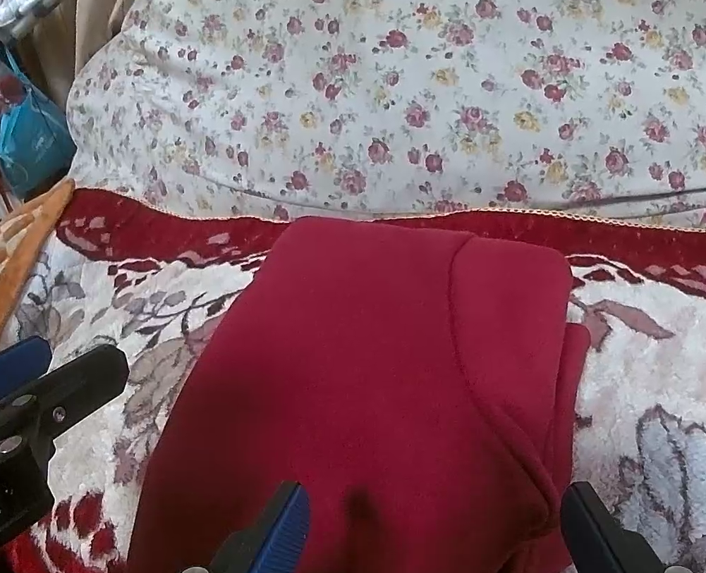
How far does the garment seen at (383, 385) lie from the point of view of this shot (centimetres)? 16.5 cm
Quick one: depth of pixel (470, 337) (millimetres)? 166 mm
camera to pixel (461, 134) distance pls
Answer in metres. 0.444 m
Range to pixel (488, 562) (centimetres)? 10.3 cm
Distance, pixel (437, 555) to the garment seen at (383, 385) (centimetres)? 7.0 cm
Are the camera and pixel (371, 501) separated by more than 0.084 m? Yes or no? Yes
